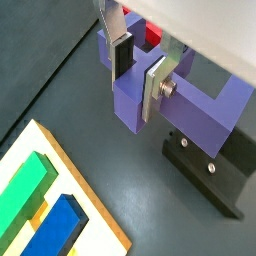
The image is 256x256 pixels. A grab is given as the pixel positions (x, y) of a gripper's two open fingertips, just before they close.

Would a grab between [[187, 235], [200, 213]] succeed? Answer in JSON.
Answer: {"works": false, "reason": "misses"}

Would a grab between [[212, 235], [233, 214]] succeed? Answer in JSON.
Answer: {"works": false, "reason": "off_balance"}

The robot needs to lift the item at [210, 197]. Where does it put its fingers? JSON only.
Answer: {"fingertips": [[188, 189], [200, 169]]}

